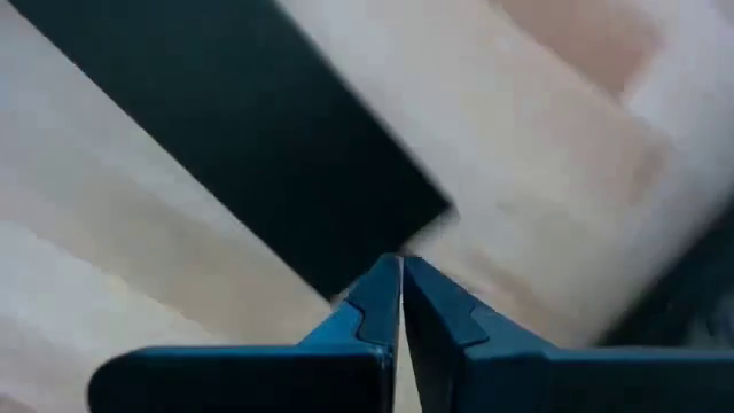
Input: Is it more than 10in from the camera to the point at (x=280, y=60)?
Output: No.
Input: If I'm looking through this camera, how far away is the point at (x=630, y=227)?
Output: Estimated at 6.2in.
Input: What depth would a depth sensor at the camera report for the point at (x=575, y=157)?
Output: That's 5.9in.
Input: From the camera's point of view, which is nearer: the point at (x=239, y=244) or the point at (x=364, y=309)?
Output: The point at (x=364, y=309) is nearer.
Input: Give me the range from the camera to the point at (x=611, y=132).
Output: I'd say 5.8in.
